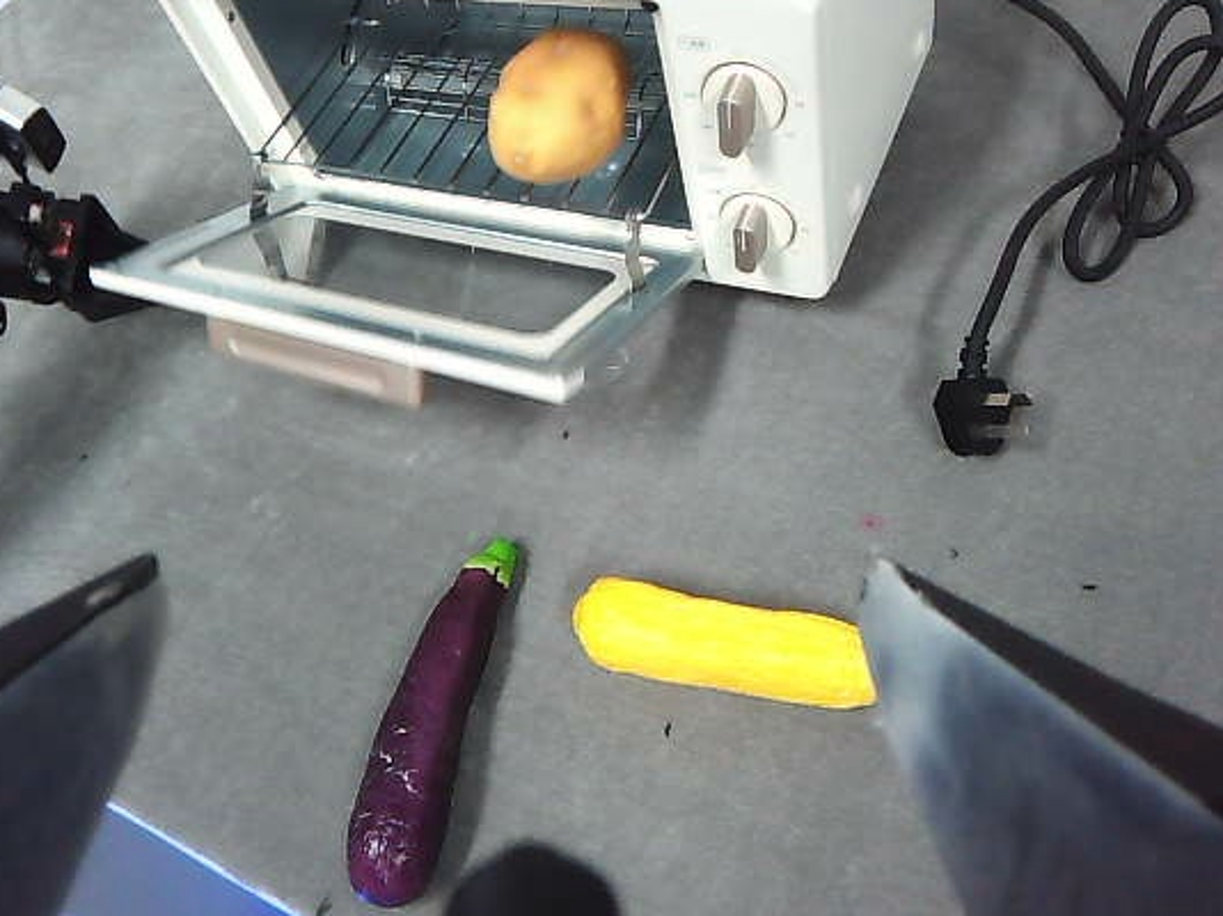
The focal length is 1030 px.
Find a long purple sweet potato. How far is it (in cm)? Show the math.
Position in the image: (431, 715)
Opposite edges: (389, 707), (465, 729)
Apparent span = √((465 − 389)² + (729 − 707)²) = 79 px
True span ≈ 3.4 cm
Distance from the camera = focal length × true span / apparent span = 1030 × 3.4 / 79 = 44.3 cm
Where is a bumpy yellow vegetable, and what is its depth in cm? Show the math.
Position in the image: (727, 642)
Opposite edges: (718, 690), (734, 602)
Apparent span = √((734 − 718)² + (690 − 602)²) = 89 px
True span ≈ 3.6 cm
Distance from the camera = focal length × true span / apparent span = 1030 × 3.6 / 89 = 41.7 cm
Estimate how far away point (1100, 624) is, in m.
0.42
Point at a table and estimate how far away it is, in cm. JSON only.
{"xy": [795, 525], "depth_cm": 48.2}
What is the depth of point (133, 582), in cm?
11.7
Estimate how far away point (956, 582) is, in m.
0.45
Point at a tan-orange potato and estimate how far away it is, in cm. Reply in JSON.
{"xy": [559, 104], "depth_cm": 48.9}
